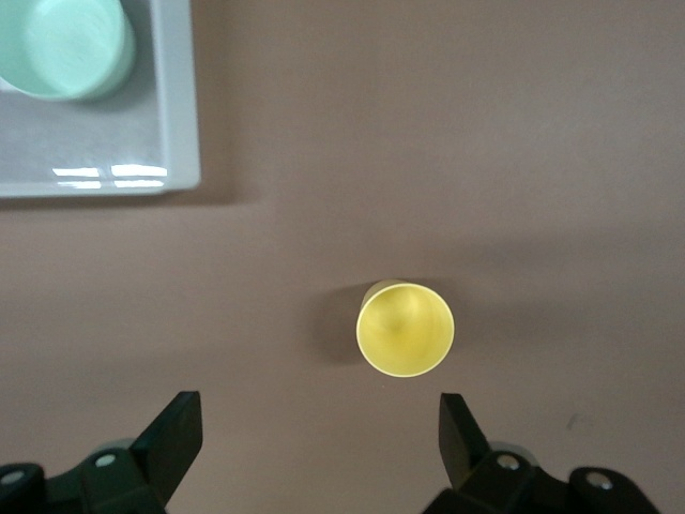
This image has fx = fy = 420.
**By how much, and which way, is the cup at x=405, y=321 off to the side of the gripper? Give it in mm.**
Right 66 millimetres.

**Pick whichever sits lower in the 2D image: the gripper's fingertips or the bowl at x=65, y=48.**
The gripper's fingertips.

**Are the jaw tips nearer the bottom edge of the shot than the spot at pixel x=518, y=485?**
No.

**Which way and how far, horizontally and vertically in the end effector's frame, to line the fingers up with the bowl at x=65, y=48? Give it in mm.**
Left 239 millimetres, up 233 millimetres.

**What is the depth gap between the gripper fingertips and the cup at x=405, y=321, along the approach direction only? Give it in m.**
Approximately 0.232 metres.

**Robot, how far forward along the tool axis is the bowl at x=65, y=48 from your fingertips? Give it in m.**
Approximately 0.222 metres.

